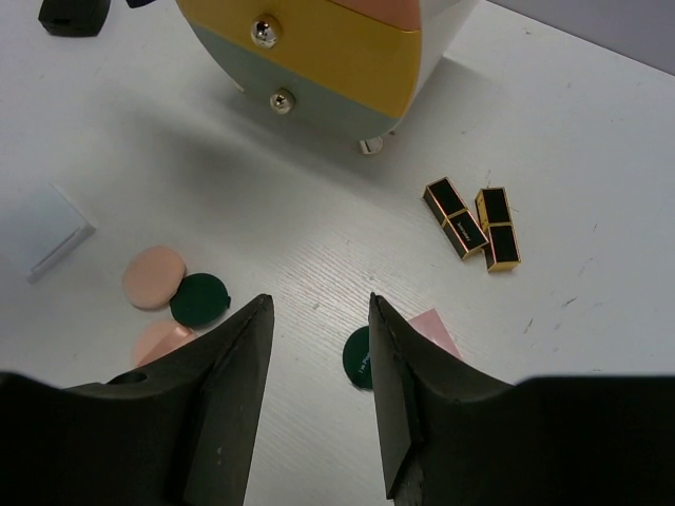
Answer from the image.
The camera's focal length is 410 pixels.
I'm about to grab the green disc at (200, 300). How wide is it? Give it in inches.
1.9 in
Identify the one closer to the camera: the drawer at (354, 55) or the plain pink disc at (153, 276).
the drawer
